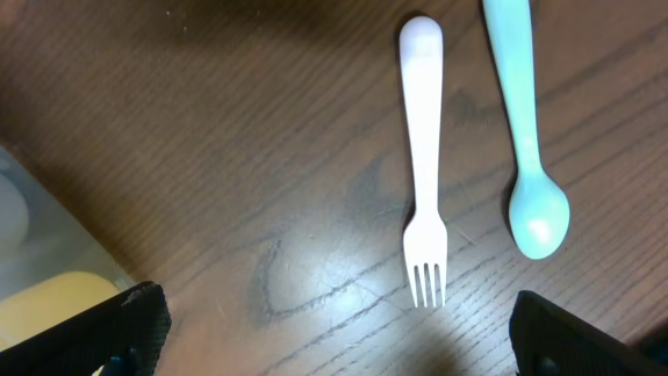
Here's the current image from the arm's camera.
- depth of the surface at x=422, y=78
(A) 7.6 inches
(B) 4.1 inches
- A
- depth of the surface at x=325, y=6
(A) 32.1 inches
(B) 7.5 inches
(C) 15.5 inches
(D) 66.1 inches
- B
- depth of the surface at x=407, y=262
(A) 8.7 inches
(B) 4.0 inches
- A
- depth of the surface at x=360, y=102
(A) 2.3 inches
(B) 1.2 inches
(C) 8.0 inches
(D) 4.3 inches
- C
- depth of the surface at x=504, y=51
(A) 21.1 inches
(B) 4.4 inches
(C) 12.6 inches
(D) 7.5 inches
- D
